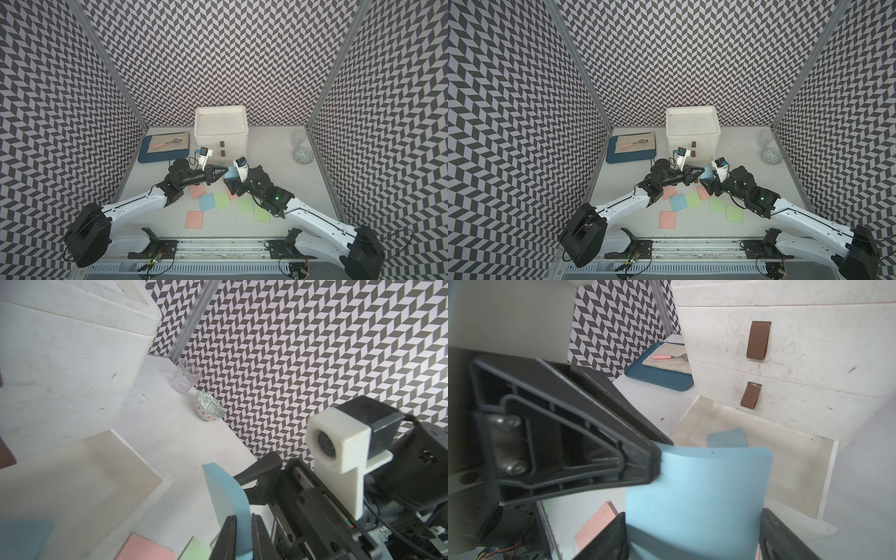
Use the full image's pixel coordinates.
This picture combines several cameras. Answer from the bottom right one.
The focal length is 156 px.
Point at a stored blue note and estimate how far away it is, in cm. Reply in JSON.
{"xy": [726, 437], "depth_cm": 33.4}
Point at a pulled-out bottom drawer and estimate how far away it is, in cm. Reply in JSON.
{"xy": [787, 454], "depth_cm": 28.5}
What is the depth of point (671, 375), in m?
0.51
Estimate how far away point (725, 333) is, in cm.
19.0
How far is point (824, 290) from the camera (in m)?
0.12
